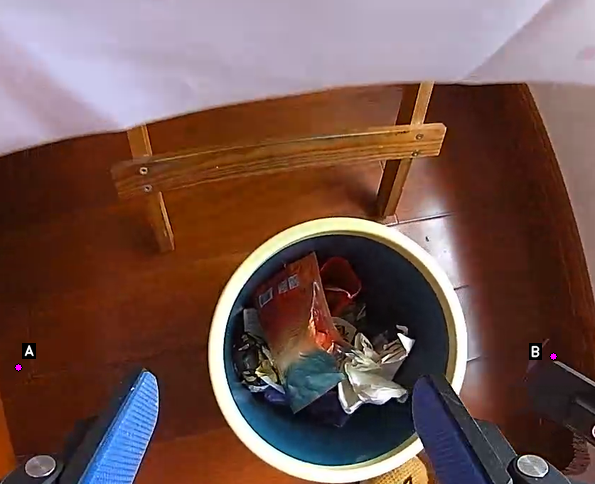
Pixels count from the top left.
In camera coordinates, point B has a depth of 70.6 centimetres.
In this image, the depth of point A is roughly 56.6 centimetres.
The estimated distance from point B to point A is 93.8 centimetres.
